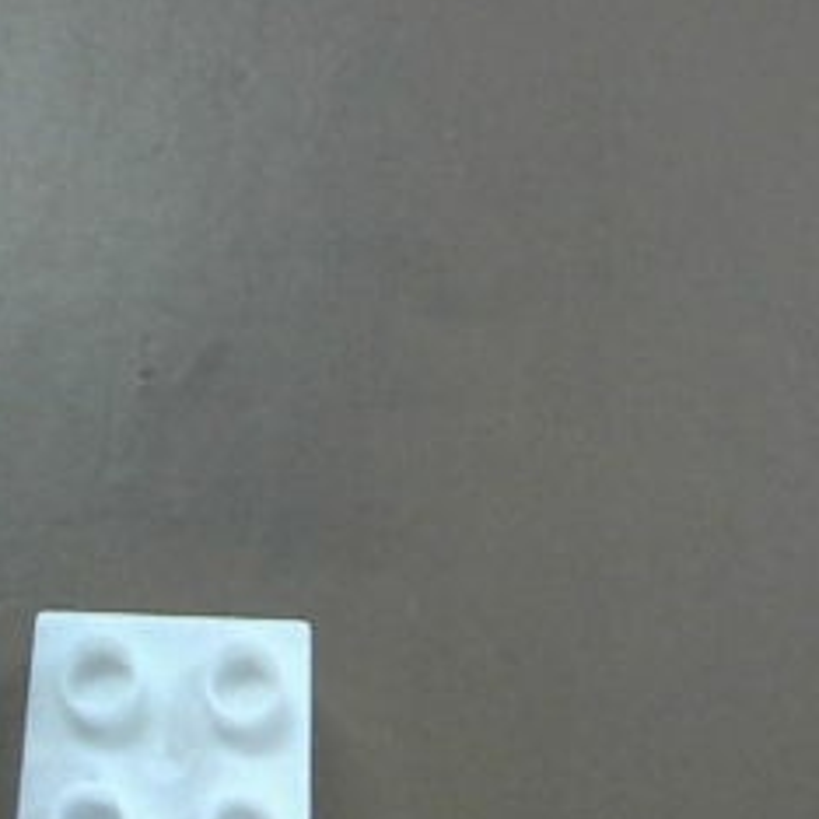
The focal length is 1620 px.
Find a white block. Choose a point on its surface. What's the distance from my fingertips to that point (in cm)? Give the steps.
Where the fingertips would meet: at (392, 786), depth ≈ 16.0 cm
White block: at (166, 750), depth ≈ 17.8 cm
Forward = object depth - fingertip depth = 17.8 - 16.0 = 1.8 cm
Right of the fingertips ≈ -2.4 cm
Down from the fingertips ≈ 0.3 cm
Total distance = sqrt(forward^2 + right^2 + down^2) = sqrt(1.8^2 + (-2.4)^2 + 0.3^2) = 3.0 cm
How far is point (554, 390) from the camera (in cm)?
22.5
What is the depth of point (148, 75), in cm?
24.6
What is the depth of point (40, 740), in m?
0.18
